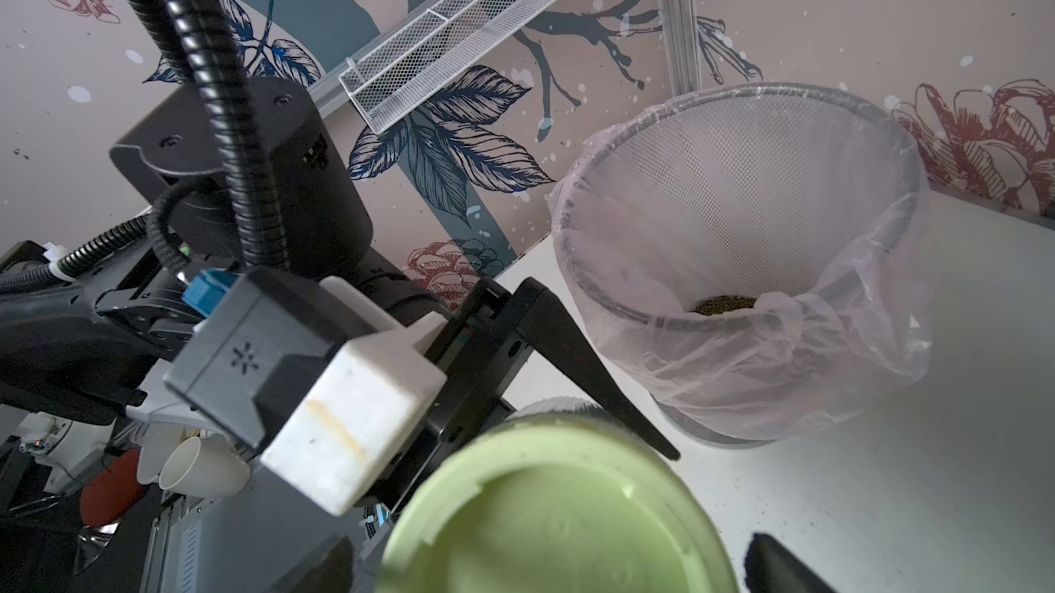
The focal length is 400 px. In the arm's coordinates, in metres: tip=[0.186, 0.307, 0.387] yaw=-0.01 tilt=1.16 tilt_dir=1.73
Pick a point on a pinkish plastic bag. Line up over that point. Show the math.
Pinkish plastic bag: at (742, 191)
Going straight down, the gripper lands at: (547, 554)
Offset right in the image ≈ 0.137 m
Offset up in the image ≈ 0.326 m
Image right, in the arm's axes = (cos(yaw), sin(yaw)) = (cos(-0.01), sin(-0.01)) = (1.000, -0.010)
Image up, in the arm's axes = (-sin(yaw), cos(yaw)) = (0.010, 1.000)
Move = offset right · image right + offset up · image up = 0.137 · (1.000, -0.010) + 0.326 · (0.010, 1.000) = (0.140, 0.325) m
Target = tip + move = (0.186, 0.307) + (0.140, 0.325) = (0.326, 0.632) m
Length of the move = √(0.140² + 0.325²) = 0.354 m
Lined up to begin with (within 0.02 m)? 0.354 ≥ 0.02, so no
